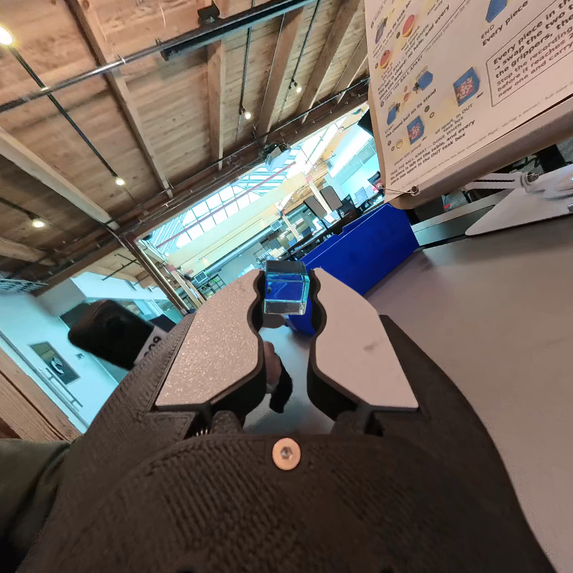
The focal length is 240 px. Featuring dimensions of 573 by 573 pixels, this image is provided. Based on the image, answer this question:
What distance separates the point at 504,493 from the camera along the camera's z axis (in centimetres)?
4.8

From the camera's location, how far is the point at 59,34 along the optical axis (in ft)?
6.685

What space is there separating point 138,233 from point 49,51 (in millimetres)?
3117

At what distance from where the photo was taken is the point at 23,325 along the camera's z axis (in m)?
3.677

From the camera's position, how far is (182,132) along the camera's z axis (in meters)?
3.979

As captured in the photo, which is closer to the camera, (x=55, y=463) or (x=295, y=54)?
(x=55, y=463)

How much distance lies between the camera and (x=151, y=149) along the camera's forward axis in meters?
3.467

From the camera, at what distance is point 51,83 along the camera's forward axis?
2.298m

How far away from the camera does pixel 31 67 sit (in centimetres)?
211.1

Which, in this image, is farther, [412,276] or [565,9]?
[412,276]

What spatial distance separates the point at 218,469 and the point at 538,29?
358 mm

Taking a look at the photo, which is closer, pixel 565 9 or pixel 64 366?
pixel 565 9

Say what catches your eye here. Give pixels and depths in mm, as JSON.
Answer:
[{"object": "grey table", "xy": [480, 325], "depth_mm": 192}, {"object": "blue bin", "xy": [356, 257], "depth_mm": 405}]

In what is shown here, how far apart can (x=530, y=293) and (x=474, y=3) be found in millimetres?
284

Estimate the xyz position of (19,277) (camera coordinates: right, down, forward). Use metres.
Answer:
(-4.476, -0.147, 4.026)

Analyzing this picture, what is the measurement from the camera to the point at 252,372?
2.81 inches

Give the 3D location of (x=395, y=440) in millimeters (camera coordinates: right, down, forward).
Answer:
(25, 36, 56)

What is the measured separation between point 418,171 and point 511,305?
20.0cm
